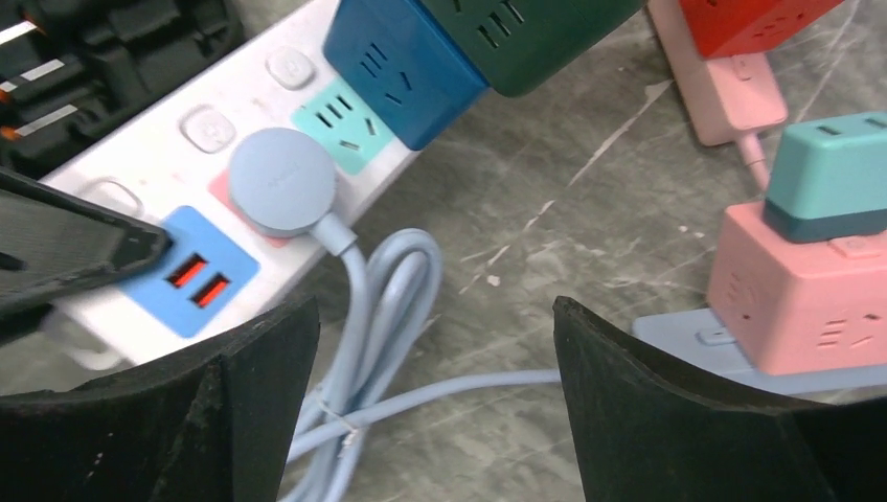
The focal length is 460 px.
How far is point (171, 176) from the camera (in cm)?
15.6
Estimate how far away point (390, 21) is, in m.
0.152
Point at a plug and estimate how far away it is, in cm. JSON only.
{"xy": [826, 201], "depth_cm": 18.2}
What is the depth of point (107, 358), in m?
0.156
